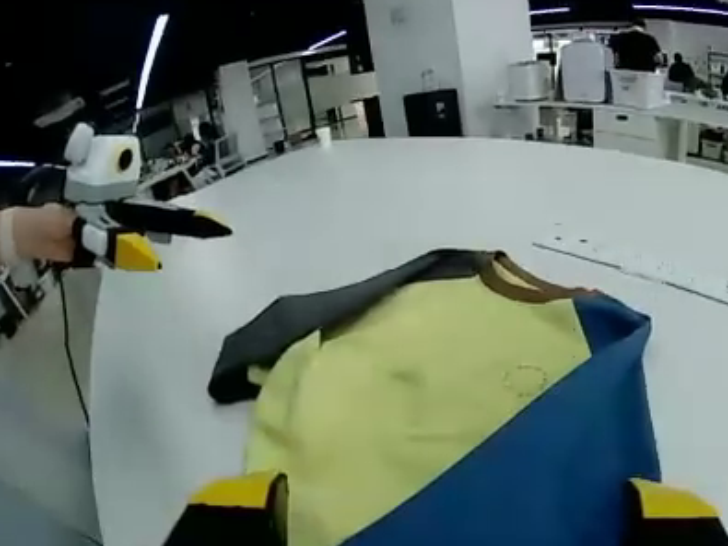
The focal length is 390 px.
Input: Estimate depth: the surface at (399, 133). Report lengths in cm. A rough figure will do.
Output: ~317 centimeters.
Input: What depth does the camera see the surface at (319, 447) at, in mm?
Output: ~230 millimeters.
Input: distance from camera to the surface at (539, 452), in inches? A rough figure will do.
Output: ~7 inches.
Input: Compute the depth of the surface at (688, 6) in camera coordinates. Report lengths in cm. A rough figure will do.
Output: ~306 centimeters.
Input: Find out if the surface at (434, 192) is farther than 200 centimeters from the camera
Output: No.
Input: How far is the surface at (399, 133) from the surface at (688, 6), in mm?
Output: ~4853 millimeters.
